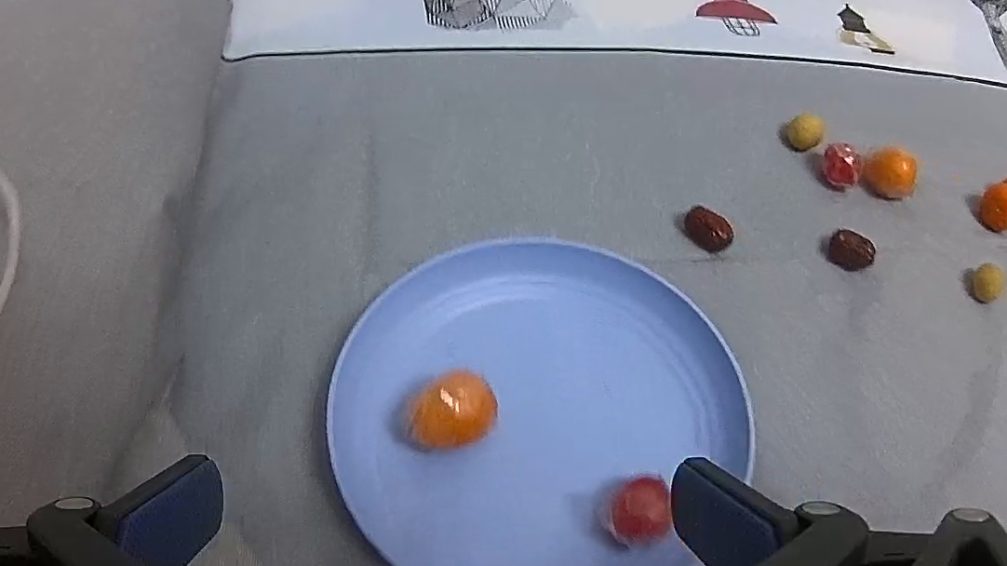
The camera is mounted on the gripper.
[request] If a hand at the photo's centre retreats from the yellow-green fruit seen at column 805, row 133, does it go right or left?
[reply] Left
[request] With view-space z negative in front of the camera, would the orange fruit seen at column 453, row 411 or the yellow-green fruit seen at column 805, row 133 have a z of smaller magnitude? Answer the orange fruit seen at column 453, row 411 or the yellow-green fruit seen at column 805, row 133.
[reply] The orange fruit
[request] Reading the image line by line, starting at the top like a page of text, which of the orange fruit seen at column 453, row 411 or the yellow-green fruit seen at column 805, row 133 comes later?
[reply] The orange fruit
[request] Suppose the yellow-green fruit seen at column 805, row 133 gets flicked horizontally so it crosses the whole picture before leaving. Does it go left or right?
[reply] Left
[request] Tearing strips off a print of this image starting at its top, which of the yellow-green fruit seen at column 805, row 133 or the orange fruit seen at column 453, row 411 is torn away first?
[reply] The yellow-green fruit
